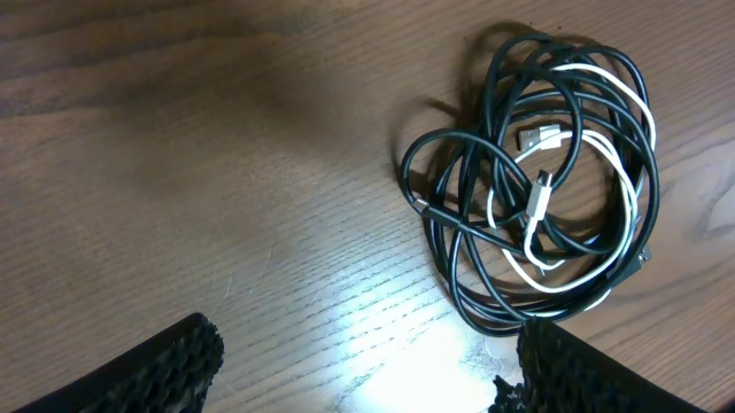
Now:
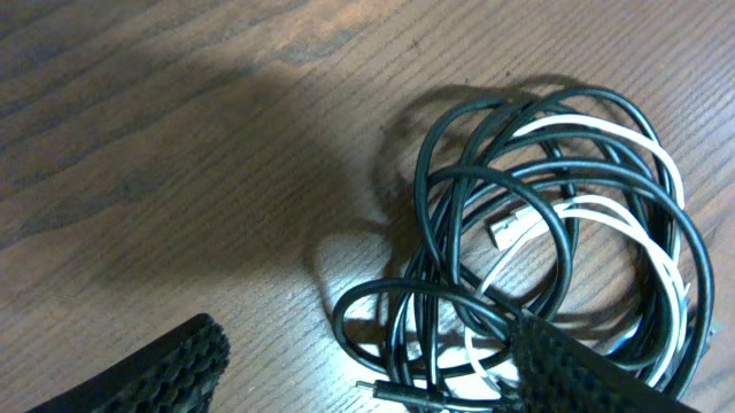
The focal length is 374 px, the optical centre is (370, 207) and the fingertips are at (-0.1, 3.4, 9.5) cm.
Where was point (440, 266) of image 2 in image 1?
[490, 137]
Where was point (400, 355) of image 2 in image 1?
[440, 201]
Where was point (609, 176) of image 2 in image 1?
[607, 119]
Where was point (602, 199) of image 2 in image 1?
[599, 134]
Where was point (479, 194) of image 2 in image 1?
[522, 101]
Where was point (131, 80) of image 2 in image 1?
out of view
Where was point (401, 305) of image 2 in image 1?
[447, 167]
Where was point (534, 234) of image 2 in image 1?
[546, 146]
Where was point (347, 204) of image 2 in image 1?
[427, 85]
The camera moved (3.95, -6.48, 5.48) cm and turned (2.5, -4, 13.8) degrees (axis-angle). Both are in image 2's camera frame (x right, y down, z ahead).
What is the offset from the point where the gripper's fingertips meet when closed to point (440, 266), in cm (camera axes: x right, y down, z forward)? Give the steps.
Match in image 1: (490, 137)
Lens distortion: small
With the camera's turn undone = (490, 137) rotated by (-2.5, 4, -13.8) degrees = (499, 122)
Shift in y = 122 - 266 = -144 px
Pixels from centre = 122 - 207 = -85 px
Depth = (focal length * move down - pixels from centre * move ahead) / shift = (374 * (-6.48) - (-85) * 5.48) / (-144) = (-2423.52 - (-465.8)) / (-144) = -1957.72 / (-144) = 13.6 cm
Right of the camera = (x - centre x) * depth / focal length = (440 - 370) * 13.6 / 374 = 2.5 cm
Down from the camera = (y - centre y) * depth / focal length = (266 - 207) * 13.6 / 374 = 2.1 cm
Offset = (right, down, depth) - fingertips = (2.5, 2.1, 13.6) - (-0.1, 3.4, 9.5) = (2.6, -1.3, 4.1) cm
Would closing now pinch that exact spot? no
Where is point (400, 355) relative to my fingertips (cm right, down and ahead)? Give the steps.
Match in image 1: (440, 201)
Lens distortion: small
With the camera's turn undone = (440, 201) rotated by (-2.5, 4, -13.8) degrees = (466, 197)
Shift in y = 197 - 355 = -158 px
Pixels from centre = 197 - 207 = -10 px
Depth = (focal length * move down - pixels from centre * move ahead) / shift = (374 * (-6.48) - (-10) * 5.48) / (-158) = (-2423.52 - (-54.8)) / (-158) = -2368.72 / (-158) = 15.0 cm
Right of the camera = (x - centre x) * depth / focal length = (400 - 370) * 15.0 / 374 = 1.2 cm
Down from the camera = (y - centre y) * depth / focal length = (355 - 207) * 15.0 / 374 = 5.9 cm
Offset = (right, down, depth) - fingertips = (1.2, 5.9, 15.0) - (-0.1, 3.4, 9.5) = (1.3, 2.5, 5.5) cm
Would closing now pinch that exact spot? no
